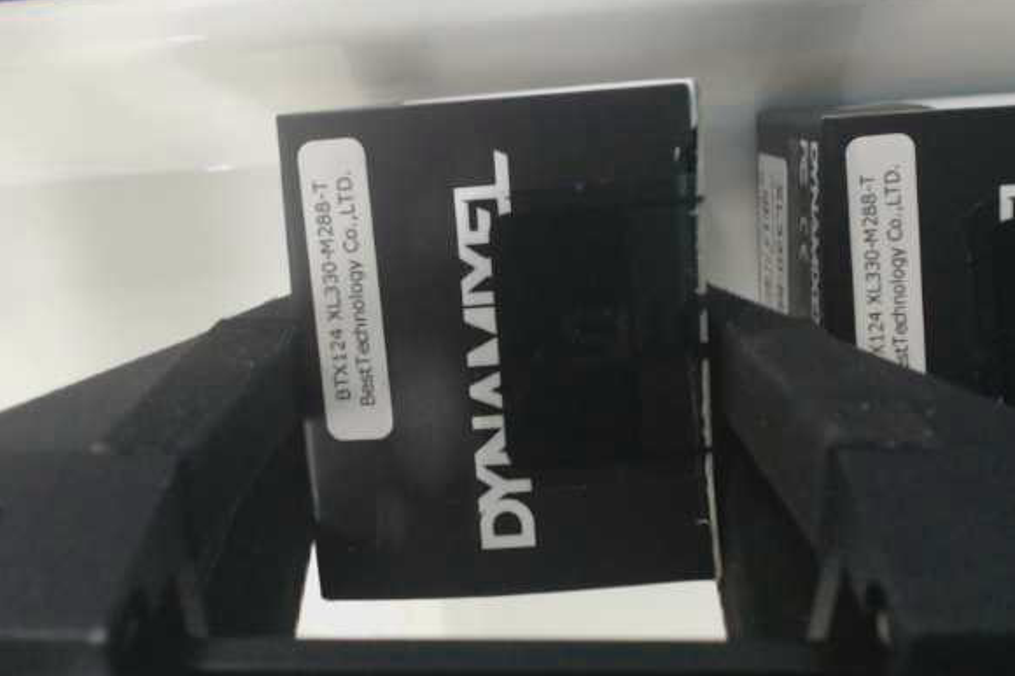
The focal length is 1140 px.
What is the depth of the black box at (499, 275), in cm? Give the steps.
Real size ≈ 5.8 cm
Endpoints: (485, 97), (524, 591)
Size in pixels = √((524 - 485)² + (591 - 97)²) = 496 px
Depth = focal length · real size / size in pixels = 1140 · 5.8 / 496 = 13.3 cm
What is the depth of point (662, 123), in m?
0.126
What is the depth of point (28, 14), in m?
0.160
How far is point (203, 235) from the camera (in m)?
0.200
